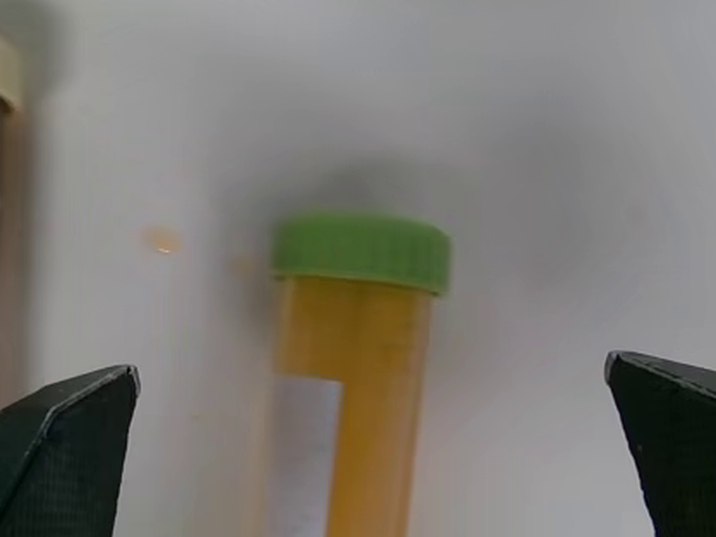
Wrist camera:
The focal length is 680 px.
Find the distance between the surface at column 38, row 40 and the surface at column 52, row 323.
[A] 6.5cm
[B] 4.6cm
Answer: A
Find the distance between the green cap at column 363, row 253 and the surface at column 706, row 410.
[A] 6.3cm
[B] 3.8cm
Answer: A
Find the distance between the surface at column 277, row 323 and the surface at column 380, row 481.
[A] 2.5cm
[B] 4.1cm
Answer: B
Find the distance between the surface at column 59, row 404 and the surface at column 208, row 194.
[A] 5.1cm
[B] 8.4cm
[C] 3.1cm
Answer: B
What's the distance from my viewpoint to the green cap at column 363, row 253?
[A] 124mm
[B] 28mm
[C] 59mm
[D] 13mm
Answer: A
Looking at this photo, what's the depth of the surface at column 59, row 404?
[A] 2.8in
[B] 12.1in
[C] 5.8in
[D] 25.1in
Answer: A
